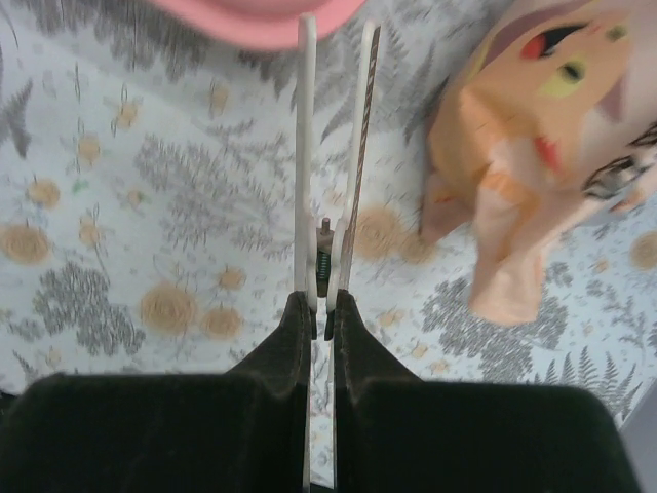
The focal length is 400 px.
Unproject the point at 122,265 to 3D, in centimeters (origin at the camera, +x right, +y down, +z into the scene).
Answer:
(-15.1, 1.1, 29.5)

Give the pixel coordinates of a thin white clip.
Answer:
(305, 154)

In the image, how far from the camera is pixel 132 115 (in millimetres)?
270

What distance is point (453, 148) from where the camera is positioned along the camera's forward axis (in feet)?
0.831

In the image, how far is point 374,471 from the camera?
3.2 centimetres

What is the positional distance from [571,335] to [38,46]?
0.494 meters

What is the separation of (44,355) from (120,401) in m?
0.339

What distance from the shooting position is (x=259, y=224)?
0.307 metres

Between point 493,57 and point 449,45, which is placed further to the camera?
point 449,45

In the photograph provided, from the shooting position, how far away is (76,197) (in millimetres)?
277

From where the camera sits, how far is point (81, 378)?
0.112ft

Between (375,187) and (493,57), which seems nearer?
(493,57)

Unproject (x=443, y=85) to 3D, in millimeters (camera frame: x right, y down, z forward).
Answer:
(88, -126, 307)

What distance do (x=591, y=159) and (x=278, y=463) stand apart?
218mm

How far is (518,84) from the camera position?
21.9 centimetres

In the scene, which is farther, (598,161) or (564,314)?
(564,314)

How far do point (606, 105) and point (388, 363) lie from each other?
19.6 cm

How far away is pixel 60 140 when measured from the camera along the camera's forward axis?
26.5 cm
